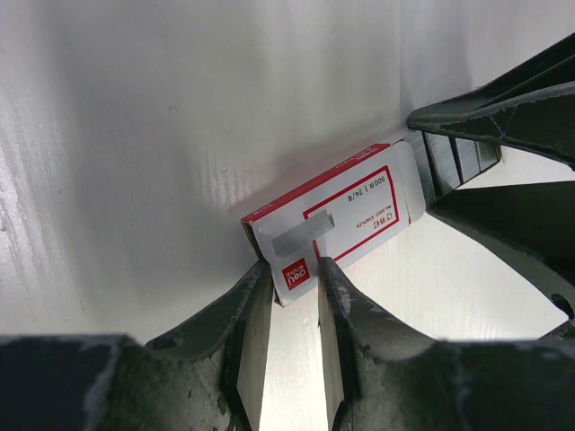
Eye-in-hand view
How far must the arm move sideways so the gripper is aligned with the red-and-white box at pixel (350, 208)? Roughly is fine. Answer in a sentence.
Answer:
Taken left-right from the claw, the red-and-white box at pixel (350, 208) is located 2 centimetres right.
If I'm looking through this camera, how far away is the red-and-white box at pixel (350, 208)? Roughly is fine. Answer in a sentence.
Answer:
The depth of the red-and-white box at pixel (350, 208) is 15 centimetres.
